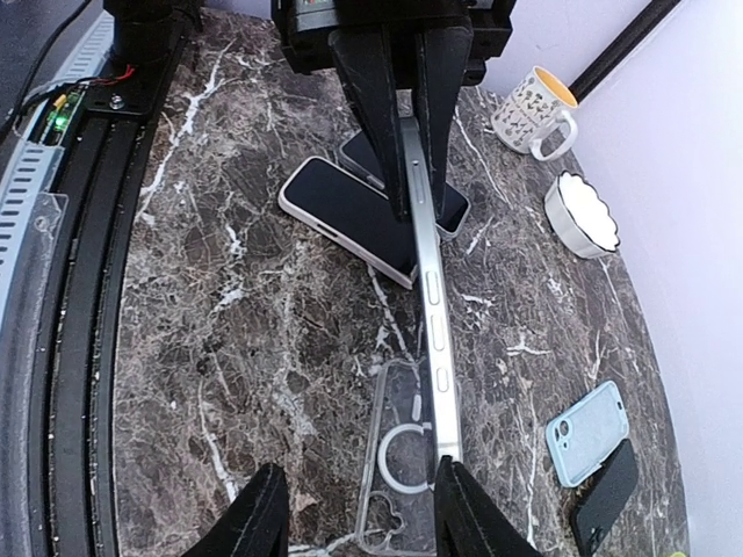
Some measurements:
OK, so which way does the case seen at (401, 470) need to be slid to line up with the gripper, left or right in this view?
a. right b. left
b. left
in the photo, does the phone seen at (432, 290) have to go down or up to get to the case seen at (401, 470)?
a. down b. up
a. down
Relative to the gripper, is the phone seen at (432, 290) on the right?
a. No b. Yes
b. Yes
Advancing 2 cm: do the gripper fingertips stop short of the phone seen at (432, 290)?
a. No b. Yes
b. Yes
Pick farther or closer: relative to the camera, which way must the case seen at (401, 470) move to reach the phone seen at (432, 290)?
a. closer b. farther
a. closer
